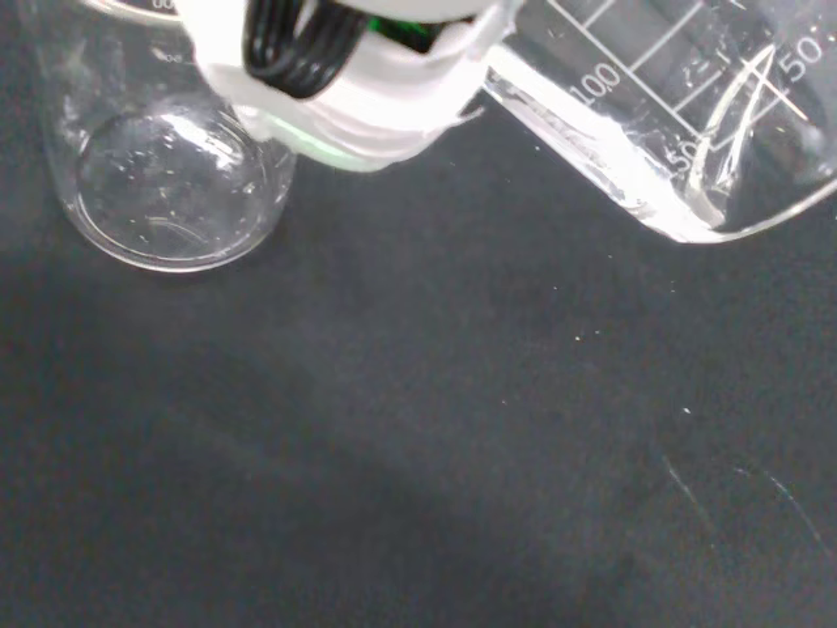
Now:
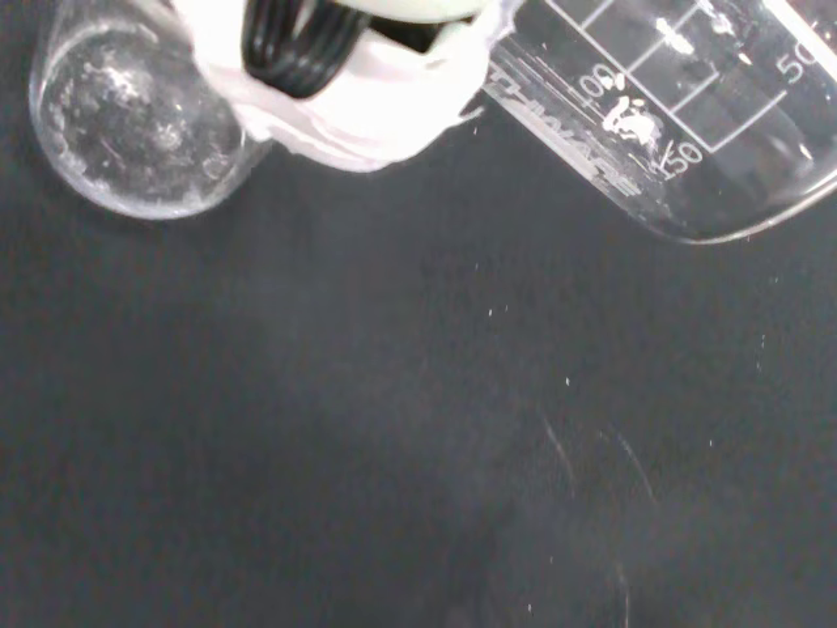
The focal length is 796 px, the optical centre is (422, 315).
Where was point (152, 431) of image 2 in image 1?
[187, 493]
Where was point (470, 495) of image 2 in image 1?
[577, 551]
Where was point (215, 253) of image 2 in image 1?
[251, 299]
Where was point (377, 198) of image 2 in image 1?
[430, 227]
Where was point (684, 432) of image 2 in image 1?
out of view
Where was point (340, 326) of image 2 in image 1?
[398, 365]
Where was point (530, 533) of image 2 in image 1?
[662, 596]
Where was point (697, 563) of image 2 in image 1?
out of view
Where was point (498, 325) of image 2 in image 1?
[588, 351]
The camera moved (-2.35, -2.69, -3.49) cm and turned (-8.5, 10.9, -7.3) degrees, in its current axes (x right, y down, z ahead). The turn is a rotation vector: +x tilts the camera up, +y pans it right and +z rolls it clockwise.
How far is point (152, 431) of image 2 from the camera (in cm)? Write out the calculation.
Same point in image 1: (187, 493)
Lens distortion: small
With the camera's turn undone = (187, 493) rotated by (8.5, -10.9, 7.3) degrees = (2, 338)
Parallax in x = 2 - 152 = -150 px
Pixels from centre = 2 - 422 = -420 px
Depth = (focal length × move right - pixels from centre × move ahead) / parallax = (796 × (-2.35) - (-420) × (-3.49)) / (-150) = (-1870.6 - 1465.8) / (-150) = -3336.4 / (-150) = 22.2 cm
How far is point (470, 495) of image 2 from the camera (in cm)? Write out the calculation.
Same point in image 1: (577, 551)
Lens distortion: small
With the camera's turn undone = (577, 551) rotated by (8.5, -10.9, 7.3) degrees = (399, 432)
Parallax in x = 399 - 470 = -71 px
Pixels from centre = 399 - 422 = -23 px
Depth = (focal length × move right - pixels from centre × move ahead) / parallax = (796 × (-2.35) - (-23) × (-3.49)) / (-71) = (-1870.6 - 80.27) / (-71) = -1950.87 / (-71) = 27.5 cm
